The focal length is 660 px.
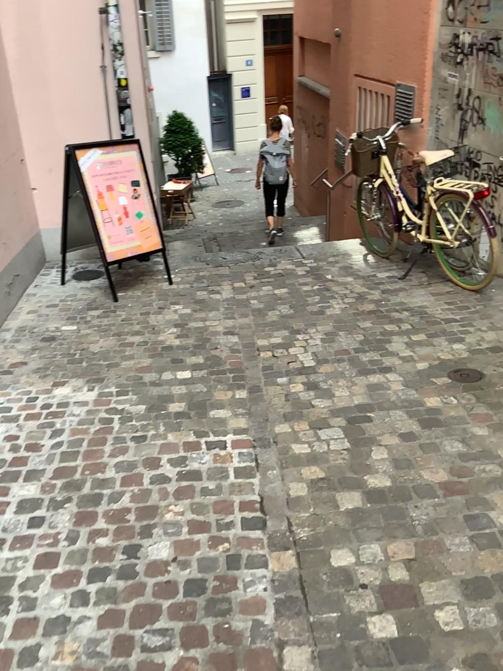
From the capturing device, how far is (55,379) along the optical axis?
361 cm

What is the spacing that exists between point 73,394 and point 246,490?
1251 mm

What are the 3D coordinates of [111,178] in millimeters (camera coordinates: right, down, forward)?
(-1046, -1168, 4866)

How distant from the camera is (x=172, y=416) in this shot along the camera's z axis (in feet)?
10.5

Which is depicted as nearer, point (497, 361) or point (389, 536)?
point (389, 536)

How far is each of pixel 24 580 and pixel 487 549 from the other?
154 centimetres

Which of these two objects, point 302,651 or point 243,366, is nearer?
point 302,651

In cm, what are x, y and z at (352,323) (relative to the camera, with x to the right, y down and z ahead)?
(64, -8, 423)

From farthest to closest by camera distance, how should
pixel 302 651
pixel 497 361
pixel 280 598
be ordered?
1. pixel 497 361
2. pixel 280 598
3. pixel 302 651

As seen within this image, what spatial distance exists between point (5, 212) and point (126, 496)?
288 cm

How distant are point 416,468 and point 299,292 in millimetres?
2404

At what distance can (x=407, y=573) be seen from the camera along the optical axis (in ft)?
6.95

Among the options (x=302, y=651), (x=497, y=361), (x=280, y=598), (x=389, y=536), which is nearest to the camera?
(x=302, y=651)

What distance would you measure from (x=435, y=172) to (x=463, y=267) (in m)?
0.70

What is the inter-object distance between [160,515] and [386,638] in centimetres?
96

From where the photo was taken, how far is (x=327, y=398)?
330 cm

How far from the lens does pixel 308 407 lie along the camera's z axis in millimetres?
3229

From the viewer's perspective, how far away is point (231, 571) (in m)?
2.18

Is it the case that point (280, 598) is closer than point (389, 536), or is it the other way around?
point (280, 598)

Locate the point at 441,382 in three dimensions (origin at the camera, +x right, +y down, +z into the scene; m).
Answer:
(0.96, 0.24, 3.36)

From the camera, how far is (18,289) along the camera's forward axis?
4825mm

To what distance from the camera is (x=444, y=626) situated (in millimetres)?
1908

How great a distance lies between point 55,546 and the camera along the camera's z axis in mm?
2316
